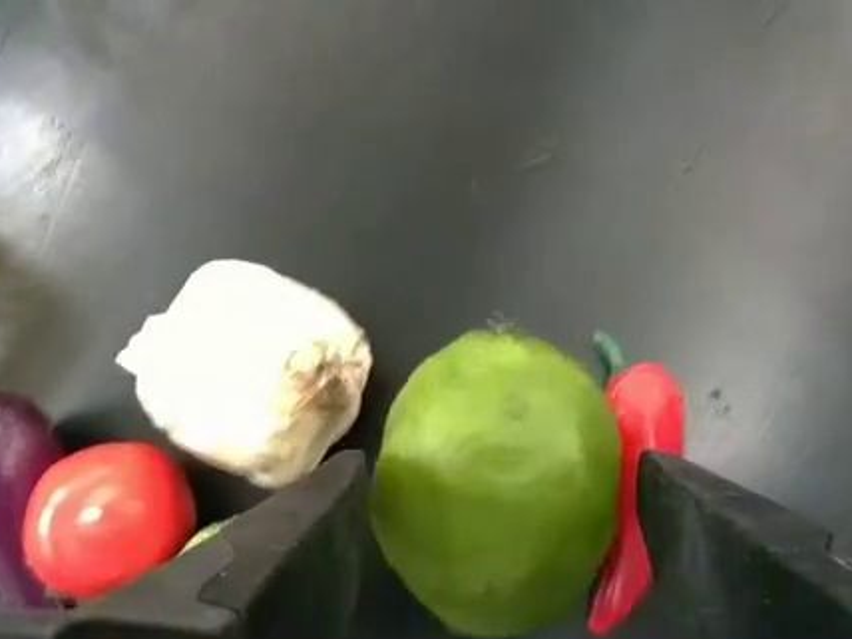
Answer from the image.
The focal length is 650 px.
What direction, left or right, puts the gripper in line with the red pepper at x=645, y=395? Right.
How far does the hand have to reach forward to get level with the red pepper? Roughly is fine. About 22 millimeters.
